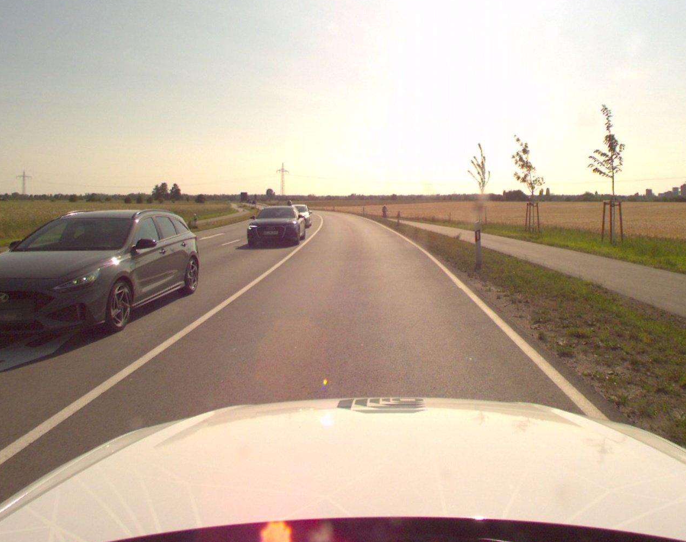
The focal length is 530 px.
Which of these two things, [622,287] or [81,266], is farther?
[622,287]

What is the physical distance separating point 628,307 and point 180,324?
6.23 meters

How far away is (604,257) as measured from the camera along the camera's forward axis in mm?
15557

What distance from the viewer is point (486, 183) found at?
3975cm

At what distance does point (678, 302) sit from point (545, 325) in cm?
367

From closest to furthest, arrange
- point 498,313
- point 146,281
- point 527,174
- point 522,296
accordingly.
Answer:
1. point 498,313
2. point 146,281
3. point 522,296
4. point 527,174

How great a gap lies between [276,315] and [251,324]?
0.48 meters

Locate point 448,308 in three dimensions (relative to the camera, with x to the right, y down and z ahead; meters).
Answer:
(1.51, 0.50, 7.52)

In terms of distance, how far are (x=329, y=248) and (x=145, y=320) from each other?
34.1ft

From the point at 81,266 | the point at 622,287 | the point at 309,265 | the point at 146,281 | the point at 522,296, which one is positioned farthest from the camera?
the point at 309,265

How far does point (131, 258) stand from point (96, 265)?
62cm

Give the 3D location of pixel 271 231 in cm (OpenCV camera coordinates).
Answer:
(-255, -148, 1910)

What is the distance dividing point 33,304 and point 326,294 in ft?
13.6

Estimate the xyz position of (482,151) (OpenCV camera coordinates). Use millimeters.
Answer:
(10911, -9214, 39532)

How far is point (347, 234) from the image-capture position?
24738 millimetres

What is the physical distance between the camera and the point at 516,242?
22.0 m

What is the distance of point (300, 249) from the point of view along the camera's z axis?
57.1 ft

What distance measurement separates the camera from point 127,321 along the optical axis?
6.95m

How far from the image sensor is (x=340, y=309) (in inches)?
300

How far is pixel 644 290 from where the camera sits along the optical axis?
9.57 m

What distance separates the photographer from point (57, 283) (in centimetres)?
616

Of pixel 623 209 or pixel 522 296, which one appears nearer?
pixel 522 296
